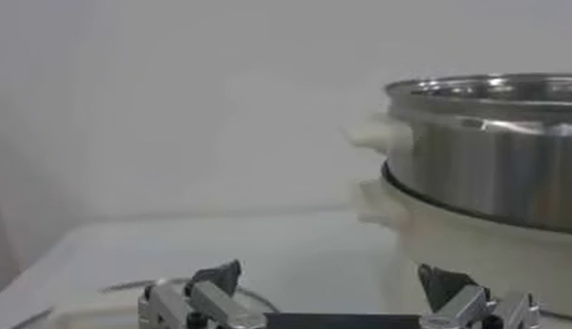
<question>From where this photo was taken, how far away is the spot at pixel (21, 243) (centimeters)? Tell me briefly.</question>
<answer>72.7 cm from the camera.</answer>
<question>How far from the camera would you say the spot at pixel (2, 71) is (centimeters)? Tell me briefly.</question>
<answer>66.4 cm or so.</answer>
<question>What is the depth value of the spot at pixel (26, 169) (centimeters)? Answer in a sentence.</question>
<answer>The camera is 69.9 cm from the spot at pixel (26, 169).</answer>
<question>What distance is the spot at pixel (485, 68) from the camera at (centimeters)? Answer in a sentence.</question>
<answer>That's 66.6 cm.</answer>
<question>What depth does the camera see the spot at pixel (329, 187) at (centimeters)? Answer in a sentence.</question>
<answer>The depth is 70.6 cm.</answer>
